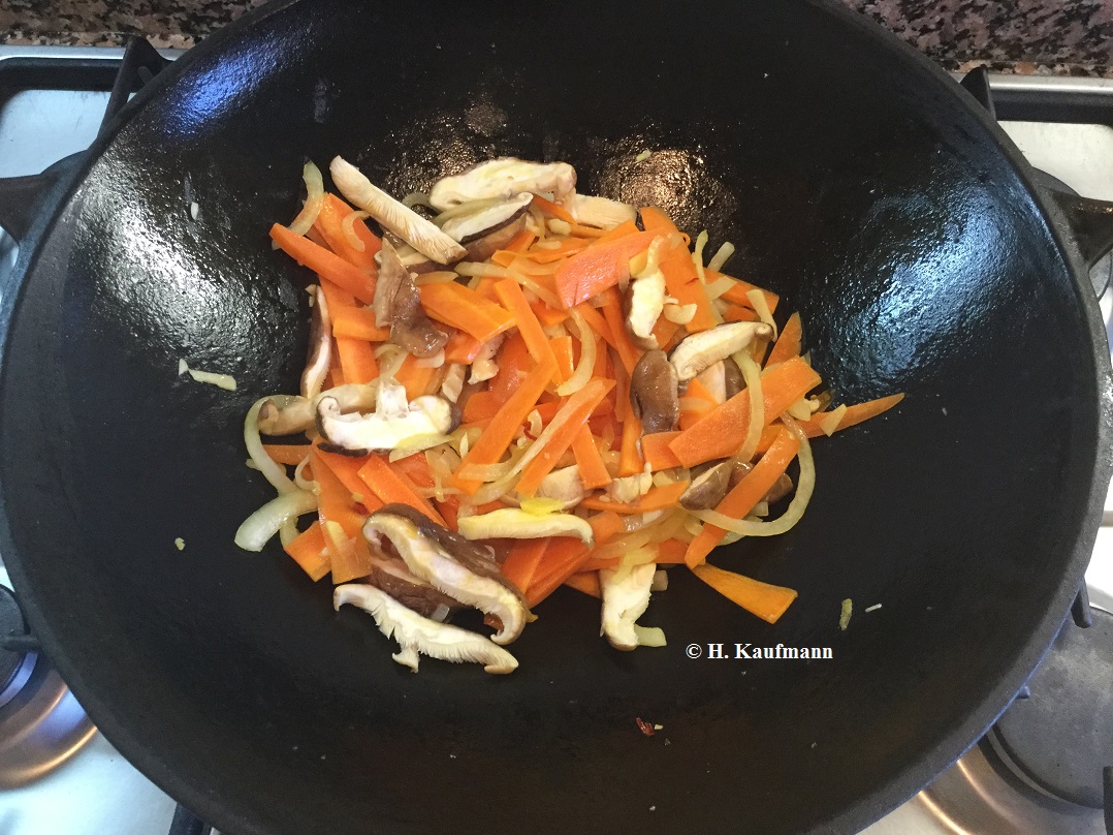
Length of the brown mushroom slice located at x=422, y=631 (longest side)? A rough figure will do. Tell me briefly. around 2 in
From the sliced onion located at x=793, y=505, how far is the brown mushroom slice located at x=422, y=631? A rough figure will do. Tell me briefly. My estimate is 5 in.
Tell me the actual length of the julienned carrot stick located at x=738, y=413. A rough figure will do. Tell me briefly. It's 2 in long.
